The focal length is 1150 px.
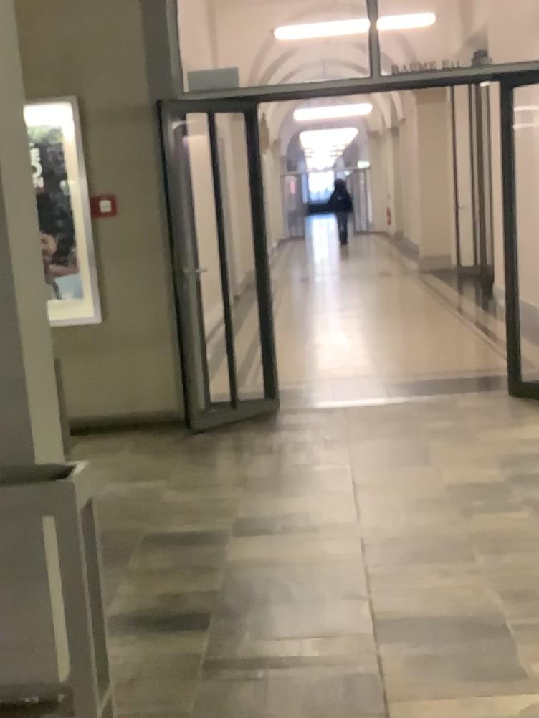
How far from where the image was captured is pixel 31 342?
3.51 meters

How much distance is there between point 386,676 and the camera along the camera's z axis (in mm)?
3548

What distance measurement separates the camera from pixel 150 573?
461 cm

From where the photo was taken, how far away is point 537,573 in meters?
4.36

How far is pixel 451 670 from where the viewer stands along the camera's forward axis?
140 inches
